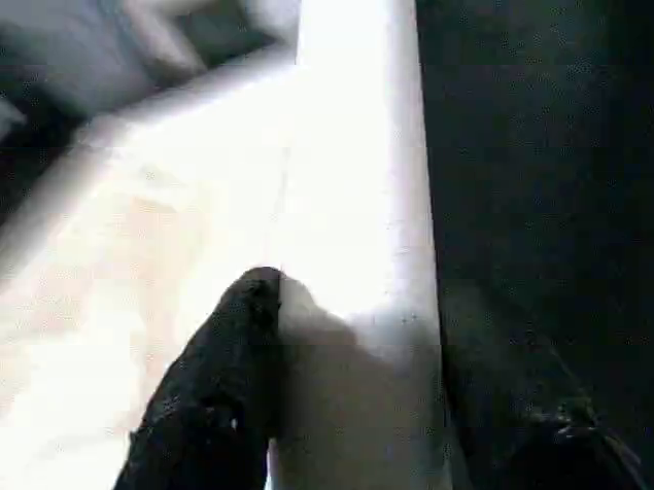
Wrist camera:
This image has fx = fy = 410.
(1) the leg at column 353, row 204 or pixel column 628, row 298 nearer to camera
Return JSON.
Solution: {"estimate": "leg at column 353, row 204"}
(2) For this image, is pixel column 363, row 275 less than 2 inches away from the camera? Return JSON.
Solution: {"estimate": false}
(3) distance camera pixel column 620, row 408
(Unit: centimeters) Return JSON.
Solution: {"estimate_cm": 17.0}
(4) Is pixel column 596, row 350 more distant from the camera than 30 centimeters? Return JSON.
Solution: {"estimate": false}
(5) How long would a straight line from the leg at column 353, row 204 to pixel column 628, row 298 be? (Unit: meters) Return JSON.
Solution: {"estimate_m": 0.177}
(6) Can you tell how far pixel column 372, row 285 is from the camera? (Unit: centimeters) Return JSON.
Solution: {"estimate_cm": 9.0}
